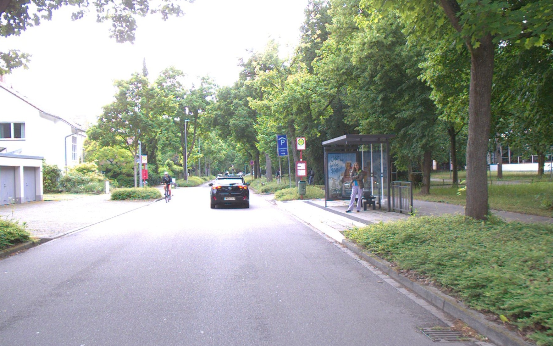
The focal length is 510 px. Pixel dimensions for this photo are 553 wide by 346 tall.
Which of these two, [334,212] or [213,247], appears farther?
[334,212]

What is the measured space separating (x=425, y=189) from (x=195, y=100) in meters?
46.8

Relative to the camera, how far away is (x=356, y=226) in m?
11.6

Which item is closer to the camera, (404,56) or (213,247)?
(213,247)

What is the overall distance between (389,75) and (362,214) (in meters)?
12.2

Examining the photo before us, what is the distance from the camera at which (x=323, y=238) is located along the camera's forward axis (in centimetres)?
1185

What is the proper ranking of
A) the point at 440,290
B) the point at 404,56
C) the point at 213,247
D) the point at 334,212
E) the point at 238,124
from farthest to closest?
the point at 238,124 → the point at 404,56 → the point at 334,212 → the point at 213,247 → the point at 440,290

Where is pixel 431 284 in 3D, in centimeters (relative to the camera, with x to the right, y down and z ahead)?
(201, 137, 656)

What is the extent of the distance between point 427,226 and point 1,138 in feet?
133

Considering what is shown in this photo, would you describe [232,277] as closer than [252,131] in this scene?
Yes

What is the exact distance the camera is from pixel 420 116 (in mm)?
23805

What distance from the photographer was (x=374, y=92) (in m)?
25.3

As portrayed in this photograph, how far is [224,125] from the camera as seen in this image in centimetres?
5297

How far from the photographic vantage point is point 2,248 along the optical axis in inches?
420

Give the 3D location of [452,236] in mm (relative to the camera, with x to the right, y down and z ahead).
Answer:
(2599, 898, 7465)

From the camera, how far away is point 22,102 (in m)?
40.8

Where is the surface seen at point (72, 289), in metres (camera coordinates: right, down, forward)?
(-2.83, 1.54, 7.07)

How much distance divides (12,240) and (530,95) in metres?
13.8

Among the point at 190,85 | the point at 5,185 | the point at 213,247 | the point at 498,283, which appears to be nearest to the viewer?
the point at 498,283

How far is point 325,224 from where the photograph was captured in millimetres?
13605

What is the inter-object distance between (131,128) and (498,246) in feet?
98.4

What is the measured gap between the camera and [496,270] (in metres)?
5.18

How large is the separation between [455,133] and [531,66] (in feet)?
51.2
